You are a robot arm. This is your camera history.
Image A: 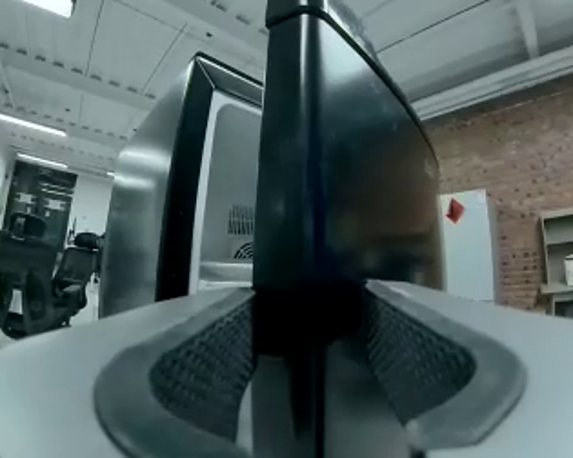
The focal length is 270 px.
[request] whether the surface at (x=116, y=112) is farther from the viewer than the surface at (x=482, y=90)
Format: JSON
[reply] {"value": true}
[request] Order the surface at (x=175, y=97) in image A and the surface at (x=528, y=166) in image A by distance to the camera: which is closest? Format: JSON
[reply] {"value": "surface at (x=175, y=97) in image A"}
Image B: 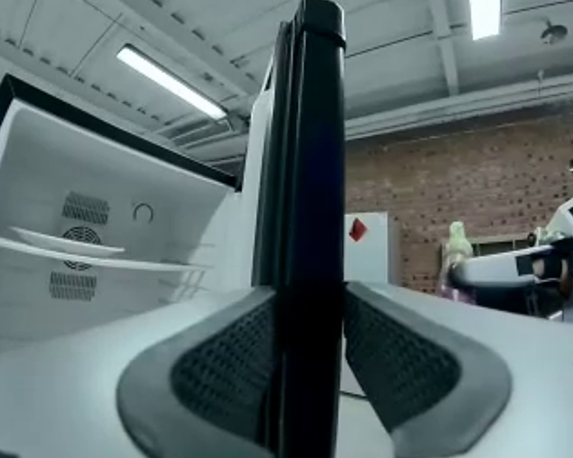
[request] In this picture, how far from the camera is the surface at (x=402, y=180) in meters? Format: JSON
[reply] {"value_m": 2.72}
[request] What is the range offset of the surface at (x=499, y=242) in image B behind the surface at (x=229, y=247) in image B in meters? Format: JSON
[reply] {"value_m": 1.67}
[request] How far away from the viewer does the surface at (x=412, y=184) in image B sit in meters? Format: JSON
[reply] {"value_m": 2.67}
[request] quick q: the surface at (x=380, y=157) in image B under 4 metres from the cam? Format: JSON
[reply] {"value": true}
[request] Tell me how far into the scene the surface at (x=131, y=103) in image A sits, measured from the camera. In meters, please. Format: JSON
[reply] {"value_m": 3.06}
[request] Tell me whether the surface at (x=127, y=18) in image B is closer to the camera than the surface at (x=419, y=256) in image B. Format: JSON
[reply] {"value": true}
